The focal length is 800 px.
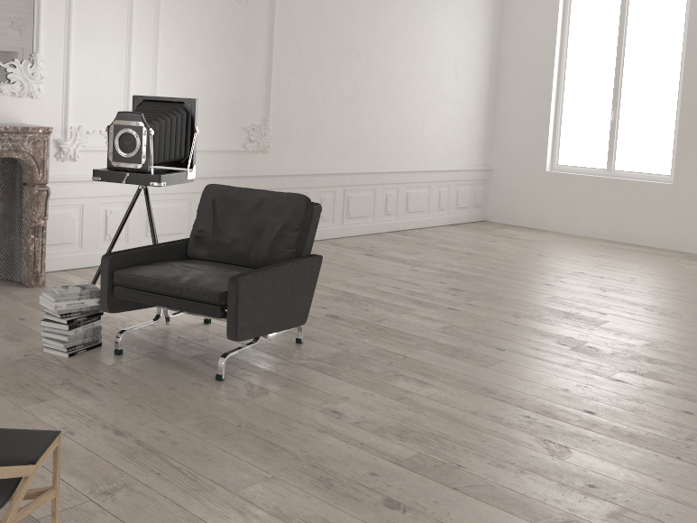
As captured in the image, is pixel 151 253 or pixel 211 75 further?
pixel 211 75

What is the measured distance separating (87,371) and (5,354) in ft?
1.83

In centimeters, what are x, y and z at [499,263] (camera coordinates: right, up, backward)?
(158, -2, -844)

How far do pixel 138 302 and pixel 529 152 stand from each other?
7.71m

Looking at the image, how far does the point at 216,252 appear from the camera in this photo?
5.10 meters

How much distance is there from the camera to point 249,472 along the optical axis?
3379 mm

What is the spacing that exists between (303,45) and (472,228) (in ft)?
12.5

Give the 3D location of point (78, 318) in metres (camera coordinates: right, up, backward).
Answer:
(-1.56, -0.33, -4.65)

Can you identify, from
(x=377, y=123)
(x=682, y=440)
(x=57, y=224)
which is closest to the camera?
(x=682, y=440)

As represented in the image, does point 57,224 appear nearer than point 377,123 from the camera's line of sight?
Yes

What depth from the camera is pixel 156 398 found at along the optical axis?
4102 mm

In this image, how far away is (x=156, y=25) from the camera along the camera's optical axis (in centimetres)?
703

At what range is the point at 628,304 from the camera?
6.93m

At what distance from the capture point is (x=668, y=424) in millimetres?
4230

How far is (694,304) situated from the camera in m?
7.10

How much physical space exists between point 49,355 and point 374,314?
7.82 ft

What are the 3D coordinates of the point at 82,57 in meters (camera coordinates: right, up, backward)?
(-2.25, 1.72, -6.56)

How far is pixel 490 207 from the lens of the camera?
38.8 ft

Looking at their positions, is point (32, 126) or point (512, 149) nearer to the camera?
point (32, 126)

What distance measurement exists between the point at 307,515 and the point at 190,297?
164 cm

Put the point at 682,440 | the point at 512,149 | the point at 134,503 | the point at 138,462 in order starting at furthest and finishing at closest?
1. the point at 512,149
2. the point at 682,440
3. the point at 138,462
4. the point at 134,503

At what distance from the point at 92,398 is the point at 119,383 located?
23 centimetres

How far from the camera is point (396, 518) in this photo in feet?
10.1
